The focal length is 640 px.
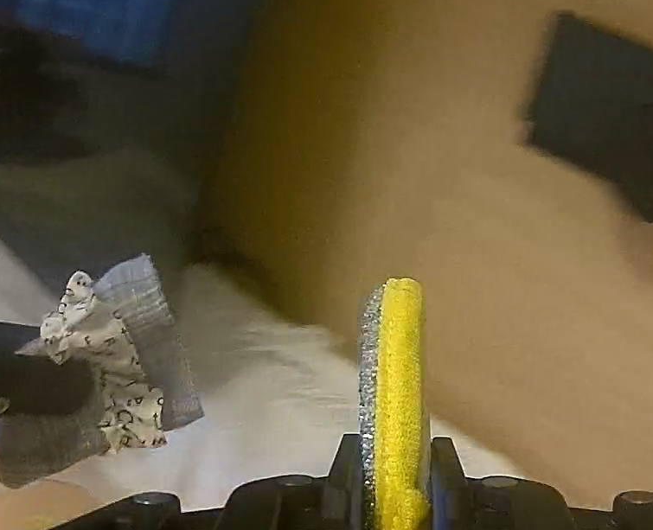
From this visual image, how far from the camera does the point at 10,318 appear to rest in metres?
0.530

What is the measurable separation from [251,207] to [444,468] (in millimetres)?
444

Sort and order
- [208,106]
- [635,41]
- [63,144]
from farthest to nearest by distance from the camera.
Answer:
[63,144] > [208,106] > [635,41]

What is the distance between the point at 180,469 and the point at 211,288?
14.2cm

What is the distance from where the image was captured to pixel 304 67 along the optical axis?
47.0 centimetres

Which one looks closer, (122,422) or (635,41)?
(122,422)

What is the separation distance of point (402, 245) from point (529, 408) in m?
0.144

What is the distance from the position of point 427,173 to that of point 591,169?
0.377ft

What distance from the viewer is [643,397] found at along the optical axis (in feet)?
1.183

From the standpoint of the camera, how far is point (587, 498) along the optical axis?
39.7 centimetres

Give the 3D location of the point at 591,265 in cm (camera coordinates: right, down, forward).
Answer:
(16.0, -0.1, 36.8)

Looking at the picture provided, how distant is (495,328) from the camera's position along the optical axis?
41.9 centimetres

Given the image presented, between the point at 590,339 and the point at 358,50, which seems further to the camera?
the point at 358,50

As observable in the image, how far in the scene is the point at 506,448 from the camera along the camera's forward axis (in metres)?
0.431

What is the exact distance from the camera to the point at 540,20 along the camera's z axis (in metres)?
0.350

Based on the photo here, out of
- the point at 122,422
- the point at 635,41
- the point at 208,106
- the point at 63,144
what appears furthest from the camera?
the point at 63,144

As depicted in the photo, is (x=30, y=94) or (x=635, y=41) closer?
(x=635, y=41)

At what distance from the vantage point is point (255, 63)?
49.8 centimetres

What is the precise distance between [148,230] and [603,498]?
353 millimetres

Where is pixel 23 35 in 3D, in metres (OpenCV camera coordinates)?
(-0.225, -0.170, 0.416)

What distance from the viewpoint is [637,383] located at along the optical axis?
1.188 feet

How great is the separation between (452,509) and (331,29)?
1.358 feet

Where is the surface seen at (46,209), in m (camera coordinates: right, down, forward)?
(-0.221, -0.045, 0.471)
